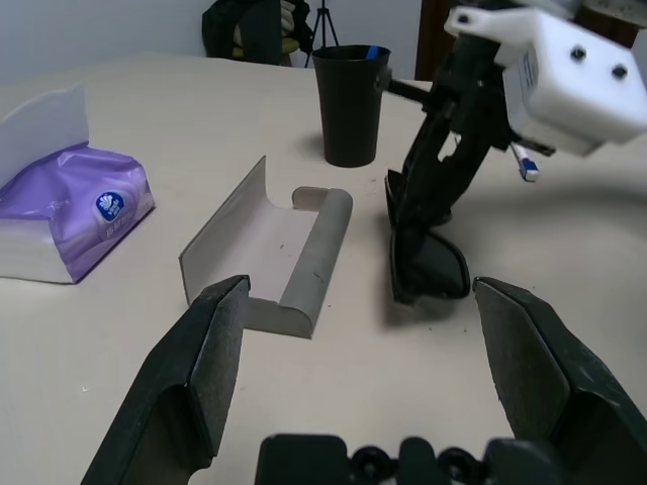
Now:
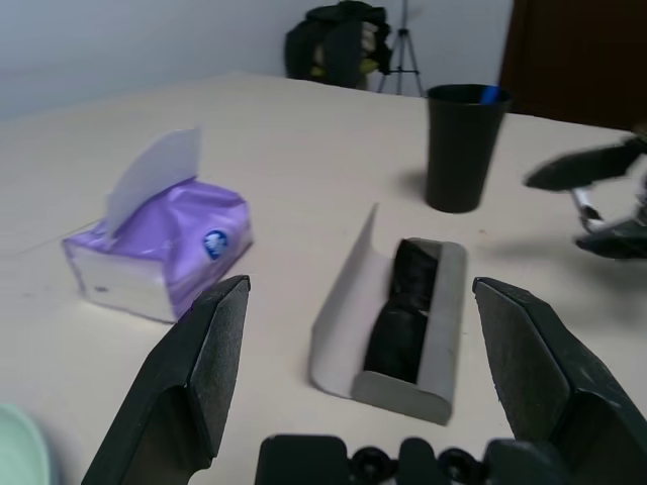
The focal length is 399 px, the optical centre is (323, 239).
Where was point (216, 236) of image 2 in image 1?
[110, 198]
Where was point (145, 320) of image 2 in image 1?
[39, 285]
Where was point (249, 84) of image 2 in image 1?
[161, 64]
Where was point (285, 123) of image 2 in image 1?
[196, 99]
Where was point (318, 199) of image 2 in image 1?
[223, 165]
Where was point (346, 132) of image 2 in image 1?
[255, 104]
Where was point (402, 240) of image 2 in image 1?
[294, 191]
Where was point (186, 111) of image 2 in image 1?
[92, 92]
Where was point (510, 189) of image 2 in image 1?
[402, 144]
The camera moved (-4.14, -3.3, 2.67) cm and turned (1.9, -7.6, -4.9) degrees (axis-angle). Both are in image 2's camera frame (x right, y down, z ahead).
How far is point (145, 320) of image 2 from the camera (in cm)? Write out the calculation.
In image 1: (39, 285)
Lens distortion: small
Corrected for the turn = (39, 285) rotated by (-1.9, 7.6, 4.9) degrees = (108, 274)
Parallax in y = 274 - 320 = -46 px
Pixels from centre = 274 - 239 = 35 px
Depth = (focal length * move down - pixels from centre * move ahead) / parallax = (399 * (-3.3) - 35 * 2.67) / (-46) = (-1316.7 - 93.45) / (-46) = -1410.15 / (-46) = 30.7 cm
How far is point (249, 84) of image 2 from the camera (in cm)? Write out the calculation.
In image 1: (161, 64)
Lens distortion: small
Corrected for the turn = (161, 64) rotated by (-1.9, 7.6, 4.9) degrees = (235, 76)
Parallax in x = 235 - 249 = -14 px
Pixels from centre = 235 - 323 = -88 px
Depth = (focal length * move right - pixels from centre * move ahead) / parallax = (399 * (-4.14) - (-88) * 2.67) / (-14) = (-1651.86 - (-234.96)) / (-14) = -1416.9 / (-14) = 101.2 cm
